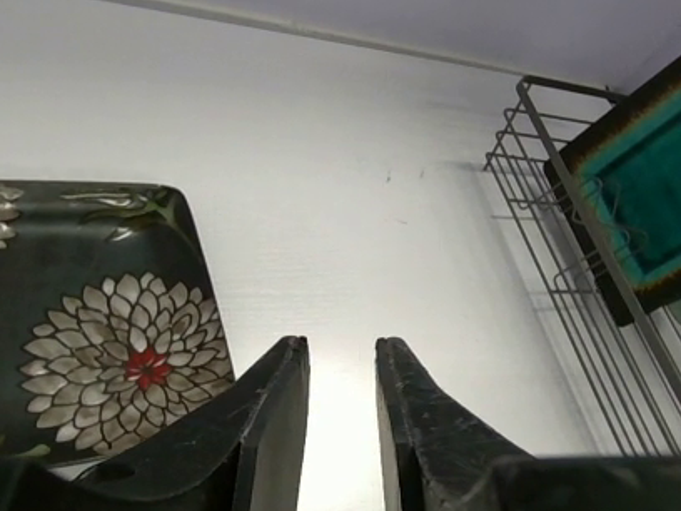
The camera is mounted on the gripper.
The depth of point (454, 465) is 0.07 m.
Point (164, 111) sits 0.56 m from the camera.
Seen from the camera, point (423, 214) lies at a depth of 0.63 m.
